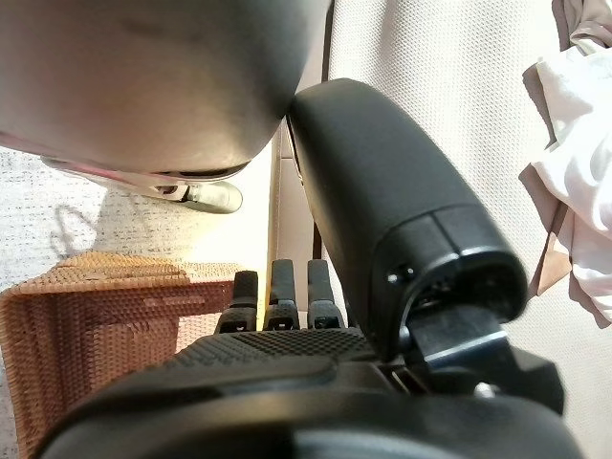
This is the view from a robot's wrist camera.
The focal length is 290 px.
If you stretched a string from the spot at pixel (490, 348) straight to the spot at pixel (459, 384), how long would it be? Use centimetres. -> Close to 0.8 centimetres.
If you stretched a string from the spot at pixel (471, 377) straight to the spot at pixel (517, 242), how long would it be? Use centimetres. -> Close to 29.5 centimetres.
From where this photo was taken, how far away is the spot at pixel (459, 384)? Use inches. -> The camera is 2.0 inches from the spot at pixel (459, 384).
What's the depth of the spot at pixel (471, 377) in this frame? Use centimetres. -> It's roughly 5.0 centimetres from the lens.
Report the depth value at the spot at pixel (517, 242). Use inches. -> I'd estimate 11.2 inches.
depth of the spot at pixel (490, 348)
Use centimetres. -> The camera is 5.1 centimetres from the spot at pixel (490, 348).
